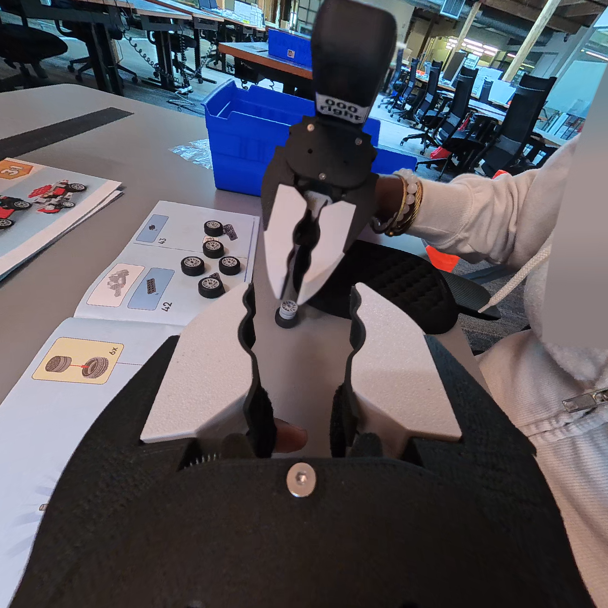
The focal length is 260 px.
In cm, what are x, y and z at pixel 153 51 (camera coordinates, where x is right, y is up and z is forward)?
(-211.2, 354.9, 358.5)

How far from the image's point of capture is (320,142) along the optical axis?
8.12 inches

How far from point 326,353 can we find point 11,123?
22.73 inches

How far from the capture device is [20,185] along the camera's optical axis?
0.282 m

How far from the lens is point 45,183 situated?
0.293m

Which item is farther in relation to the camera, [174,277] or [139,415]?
[174,277]

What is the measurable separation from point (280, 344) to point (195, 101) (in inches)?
164.87

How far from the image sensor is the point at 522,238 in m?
0.301

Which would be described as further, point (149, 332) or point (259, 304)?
point (259, 304)

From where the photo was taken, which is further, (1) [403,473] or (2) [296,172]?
(2) [296,172]

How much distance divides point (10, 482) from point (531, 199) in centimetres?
47.8

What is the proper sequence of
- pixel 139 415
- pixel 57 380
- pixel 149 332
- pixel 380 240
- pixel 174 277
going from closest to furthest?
pixel 139 415
pixel 57 380
pixel 149 332
pixel 174 277
pixel 380 240

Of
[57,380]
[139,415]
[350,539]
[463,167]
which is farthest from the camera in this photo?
[463,167]

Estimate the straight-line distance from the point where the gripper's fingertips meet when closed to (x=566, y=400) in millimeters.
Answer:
202

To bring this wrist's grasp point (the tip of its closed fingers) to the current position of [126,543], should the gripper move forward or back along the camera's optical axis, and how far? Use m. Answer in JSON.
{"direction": "back", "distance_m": 0.102}

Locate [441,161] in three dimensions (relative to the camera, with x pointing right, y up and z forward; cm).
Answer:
(174.1, 180.6, 323.6)

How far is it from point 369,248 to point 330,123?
0.144 m

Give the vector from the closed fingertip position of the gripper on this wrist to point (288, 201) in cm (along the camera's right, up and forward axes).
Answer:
(-1.2, 7.3, 6.2)

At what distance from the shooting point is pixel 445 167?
10.363ft

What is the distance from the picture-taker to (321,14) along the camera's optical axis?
126 mm

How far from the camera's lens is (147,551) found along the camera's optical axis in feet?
0.134

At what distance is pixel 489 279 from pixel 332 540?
207.7 centimetres

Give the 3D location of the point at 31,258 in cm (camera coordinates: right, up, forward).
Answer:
(-23.7, 3.9, 22.1)

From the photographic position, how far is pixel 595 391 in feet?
0.526

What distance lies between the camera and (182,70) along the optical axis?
11.131ft

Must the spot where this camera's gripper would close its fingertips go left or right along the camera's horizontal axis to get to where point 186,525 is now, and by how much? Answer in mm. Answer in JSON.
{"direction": "left", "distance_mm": 19}

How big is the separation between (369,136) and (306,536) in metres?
0.247
